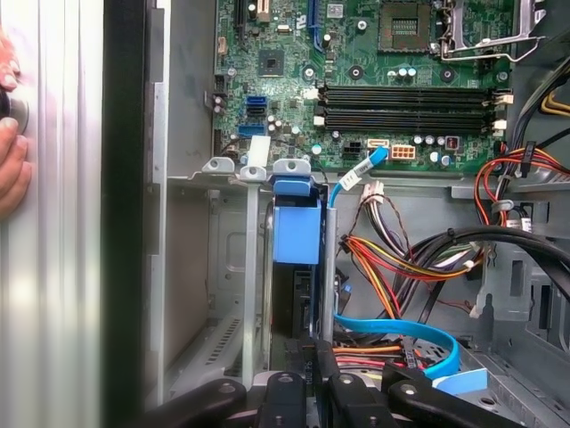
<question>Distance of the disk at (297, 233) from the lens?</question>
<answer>0.166 m</answer>
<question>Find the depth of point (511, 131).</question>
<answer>0.297 m</answer>
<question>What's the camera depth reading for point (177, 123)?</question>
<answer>0.237 m</answer>
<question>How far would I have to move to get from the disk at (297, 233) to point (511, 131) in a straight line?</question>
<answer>0.242 m</answer>
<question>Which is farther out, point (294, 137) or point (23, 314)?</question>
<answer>Point (23, 314)</answer>
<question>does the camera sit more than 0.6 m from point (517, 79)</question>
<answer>No</answer>
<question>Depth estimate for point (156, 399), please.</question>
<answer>0.166 m</answer>
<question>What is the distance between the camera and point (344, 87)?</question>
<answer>0.296 m</answer>
